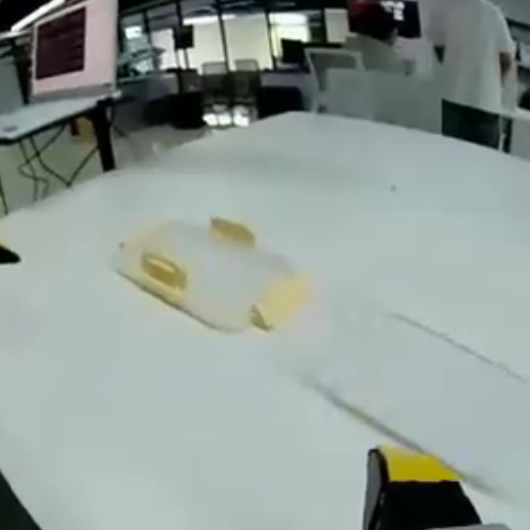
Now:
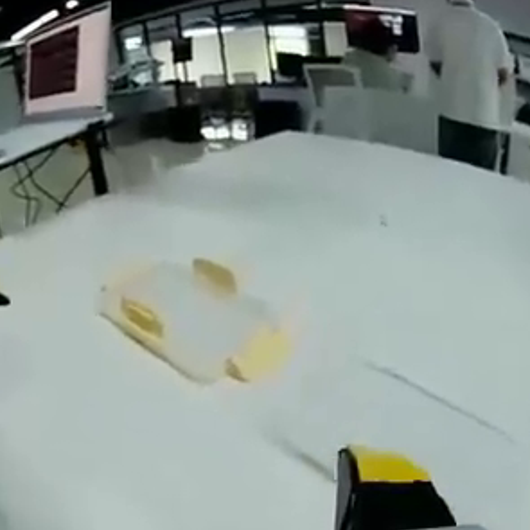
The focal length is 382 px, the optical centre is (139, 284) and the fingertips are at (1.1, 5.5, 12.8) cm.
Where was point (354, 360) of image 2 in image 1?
[376, 312]
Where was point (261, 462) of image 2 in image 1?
[292, 406]
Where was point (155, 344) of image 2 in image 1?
[176, 297]
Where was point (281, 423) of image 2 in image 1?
[309, 368]
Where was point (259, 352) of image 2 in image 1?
[279, 301]
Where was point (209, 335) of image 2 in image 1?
[230, 286]
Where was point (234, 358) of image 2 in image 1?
[258, 308]
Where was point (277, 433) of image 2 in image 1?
[306, 378]
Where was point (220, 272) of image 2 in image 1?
[237, 229]
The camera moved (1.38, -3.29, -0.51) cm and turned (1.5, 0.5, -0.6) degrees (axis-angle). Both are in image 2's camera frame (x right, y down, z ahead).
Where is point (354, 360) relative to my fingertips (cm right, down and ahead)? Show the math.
In image 1: (376, 312)
Lens distortion: too large to triangulate
Depth by eye ≈ 27.5 cm
Right of the camera ≈ 17.8 cm
Down from the camera ≈ 6.3 cm
Offset = (right, down, depth) - fingertips = (17.8, 6.3, 27.5) - (1.1, 5.5, 12.8) = (16.7, 0.8, 14.7) cm
Is that point where the fingertips would close? no
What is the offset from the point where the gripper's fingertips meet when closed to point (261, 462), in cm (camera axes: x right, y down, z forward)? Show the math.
In image 1: (292, 406)
Lens distortion: too large to triangulate
Depth by eye ≈ 21.9 cm
Right of the camera ≈ 7.9 cm
Down from the camera ≈ 11.6 cm
Offset = (right, down, depth) - fingertips = (7.9, 11.6, 21.9) - (1.1, 5.5, 12.8) = (6.8, 6.1, 9.1) cm
Is that point where the fingertips would close? no
